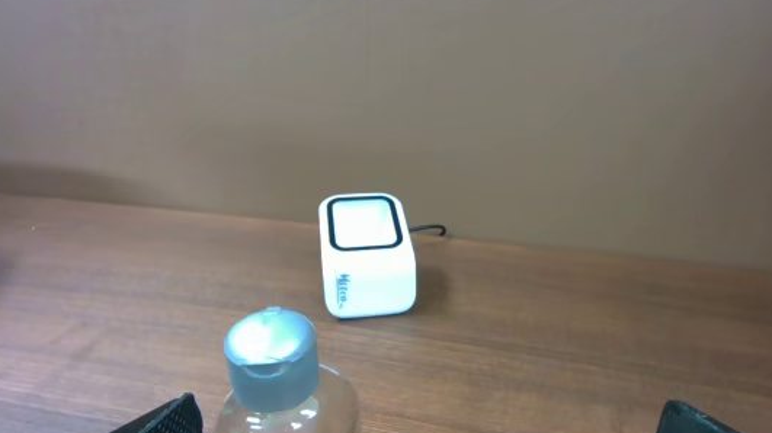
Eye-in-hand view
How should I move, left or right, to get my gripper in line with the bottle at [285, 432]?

left

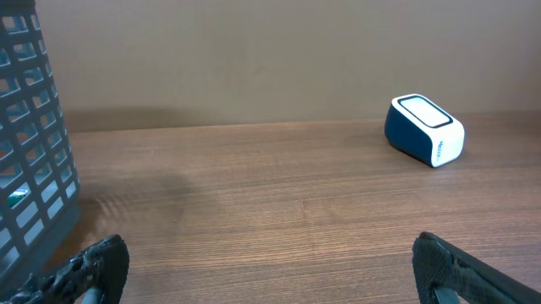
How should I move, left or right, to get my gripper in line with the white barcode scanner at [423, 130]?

right

